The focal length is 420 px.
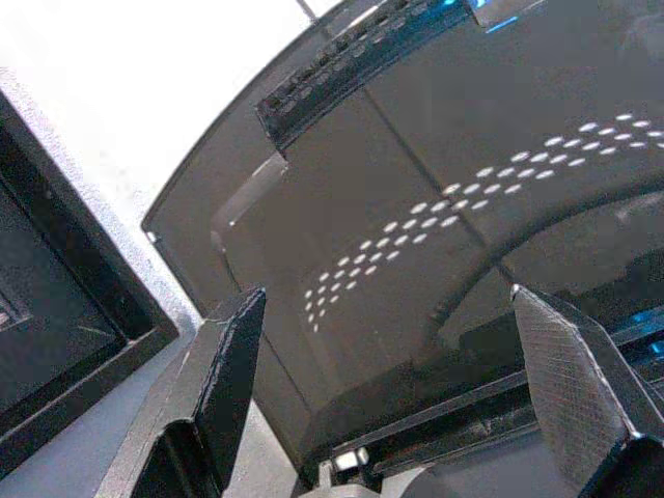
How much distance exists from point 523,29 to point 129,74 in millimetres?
432

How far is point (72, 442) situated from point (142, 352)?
108 millimetres

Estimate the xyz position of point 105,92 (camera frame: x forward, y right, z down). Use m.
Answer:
(0.499, -0.276, -0.183)

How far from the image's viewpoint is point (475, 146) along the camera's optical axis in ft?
0.862

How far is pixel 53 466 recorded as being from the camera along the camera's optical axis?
34.4cm

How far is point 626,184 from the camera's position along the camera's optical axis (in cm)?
24.7

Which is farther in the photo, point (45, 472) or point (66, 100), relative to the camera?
point (66, 100)

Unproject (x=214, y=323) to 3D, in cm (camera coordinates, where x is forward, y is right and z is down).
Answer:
(8.7, -2.5, 1.6)

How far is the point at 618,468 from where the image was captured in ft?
0.221

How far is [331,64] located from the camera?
28.0cm

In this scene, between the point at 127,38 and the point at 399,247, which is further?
the point at 127,38

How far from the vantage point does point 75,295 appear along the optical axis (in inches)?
18.75

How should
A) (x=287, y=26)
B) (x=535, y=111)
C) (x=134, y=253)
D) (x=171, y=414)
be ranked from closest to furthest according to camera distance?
(x=171, y=414), (x=535, y=111), (x=287, y=26), (x=134, y=253)

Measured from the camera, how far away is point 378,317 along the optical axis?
1.003 feet

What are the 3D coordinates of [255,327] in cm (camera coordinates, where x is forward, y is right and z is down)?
(9.9, -1.9, 1.9)

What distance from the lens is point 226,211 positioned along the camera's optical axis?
1.078 ft

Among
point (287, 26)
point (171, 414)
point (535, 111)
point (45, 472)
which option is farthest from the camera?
point (287, 26)

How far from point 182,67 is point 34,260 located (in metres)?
0.269

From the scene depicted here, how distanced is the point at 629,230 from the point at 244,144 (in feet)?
0.859

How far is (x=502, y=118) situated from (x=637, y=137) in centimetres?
7.4

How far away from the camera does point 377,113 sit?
0.276 meters

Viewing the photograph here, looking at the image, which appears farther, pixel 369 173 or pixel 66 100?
pixel 66 100

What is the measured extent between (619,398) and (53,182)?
58.0cm
